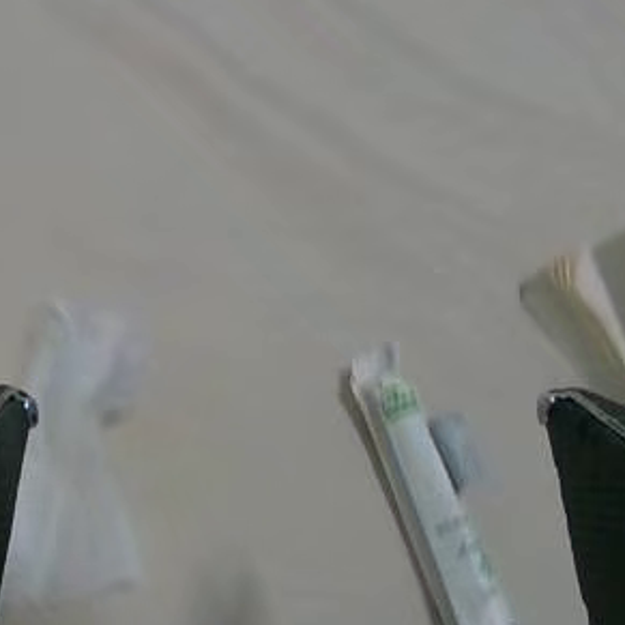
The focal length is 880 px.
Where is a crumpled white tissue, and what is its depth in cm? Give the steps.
Position in the image: (71, 475)
Edges: (72, 598), (75, 304)
Span in pixels = √((75 − 72)² + (598 − 304)²) = 294 px
Actual span ≈ 10.6 cm
Distance from the camera = focal length × actual span ÷ span in pixels = 880 × 10.6 ÷ 294 = 31.7 cm
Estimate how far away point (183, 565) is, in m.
0.28
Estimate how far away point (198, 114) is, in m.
0.39
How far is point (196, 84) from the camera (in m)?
0.40
